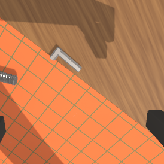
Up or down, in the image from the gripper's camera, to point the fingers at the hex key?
up
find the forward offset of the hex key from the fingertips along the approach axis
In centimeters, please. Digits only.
7.5
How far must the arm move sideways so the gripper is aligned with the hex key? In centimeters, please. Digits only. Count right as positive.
-0.5
